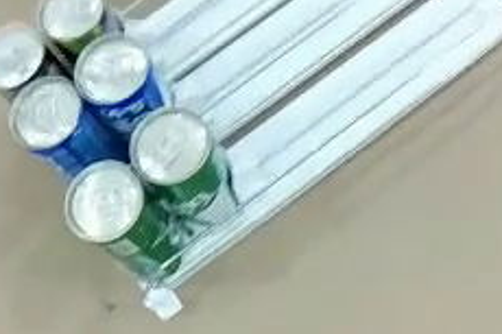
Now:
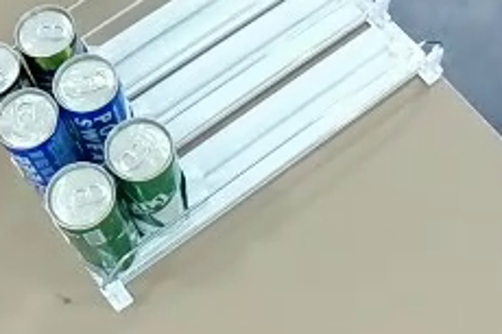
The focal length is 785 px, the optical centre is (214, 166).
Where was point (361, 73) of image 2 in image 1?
[441, 38]
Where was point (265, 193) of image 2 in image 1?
[331, 182]
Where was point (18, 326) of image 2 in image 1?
[56, 333]
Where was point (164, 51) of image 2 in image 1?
[217, 21]
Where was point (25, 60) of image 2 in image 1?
[50, 43]
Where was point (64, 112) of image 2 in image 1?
[87, 104]
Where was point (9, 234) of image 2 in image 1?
[49, 233]
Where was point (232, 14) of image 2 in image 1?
out of view
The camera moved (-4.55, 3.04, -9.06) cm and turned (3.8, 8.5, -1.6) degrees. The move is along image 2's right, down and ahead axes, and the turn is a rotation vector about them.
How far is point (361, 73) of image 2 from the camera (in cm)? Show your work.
Match in image 1: (441, 38)
Lens distortion: too large to triangulate
Depth ≈ 73.7 cm
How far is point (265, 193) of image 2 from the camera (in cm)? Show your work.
Match in image 1: (331, 182)
Lens distortion: small
With the camera's turn undone = (331, 182) rotated by (-3.8, -8.5, 1.6) degrees = (213, 235)
Shift in x = 213 - 265 = -52 px
Pixels from centre = 213 - 214 = -1 px
Depth = (focal length · move right - pixels from centre · move ahead) / shift = (785 · (-4.55) - (-1) · (-9.06)) / (-52) = (-3571.75 - 9.06) / (-52) = -3580.81 / (-52) = 68.9 cm
